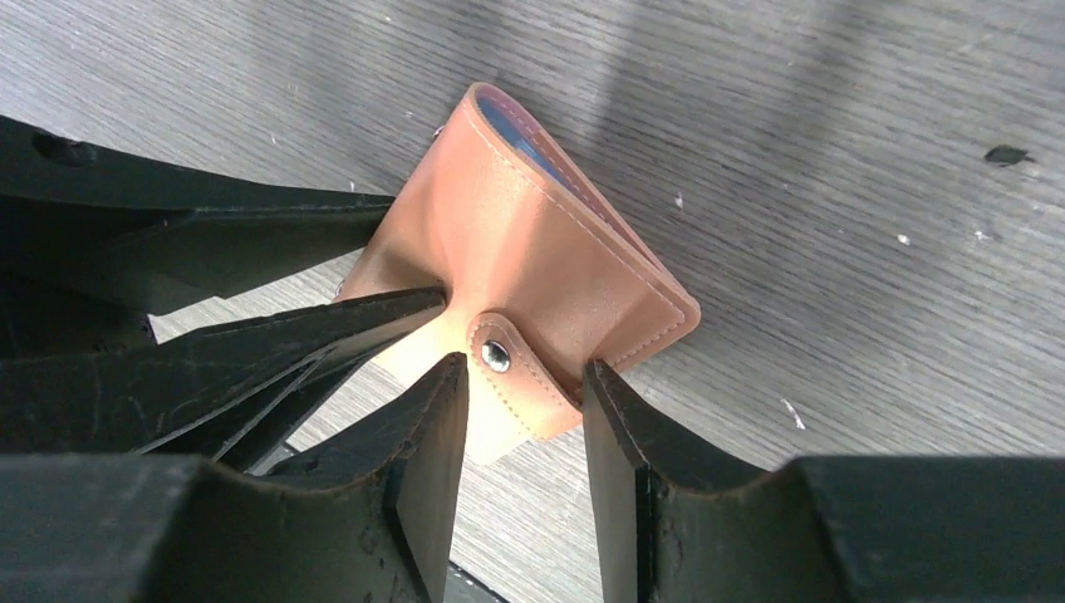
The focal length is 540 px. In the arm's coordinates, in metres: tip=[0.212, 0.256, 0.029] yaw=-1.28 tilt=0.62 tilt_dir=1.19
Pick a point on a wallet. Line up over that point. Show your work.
Wallet: at (500, 229)
Spot straight below the gripper: (524, 364)
Gap right in the picture ≈ -0.007 m
Gap up in the picture ≈ 0.037 m
Picture right, in the arm's axes = (cos(yaw), sin(yaw)) = (cos(-1.28), sin(-1.28)) = (0.287, -0.958)
Picture up, in the arm's axes = (-sin(yaw), cos(yaw)) = (0.958, 0.287)
Move = gap right × picture right + gap up × picture up = -0.007 × (0.287, -0.958) + 0.037 × (0.958, 0.287) = (0.033, 0.017) m
New position = tip + move = (0.212, 0.256) + (0.033, 0.017) = (0.245, 0.273) m
Distance to move = √(0.033² + 0.017²) = 0.037 m
Lined up before the move (within 0.02 m)? 0.037 ≥ 0.02, so no
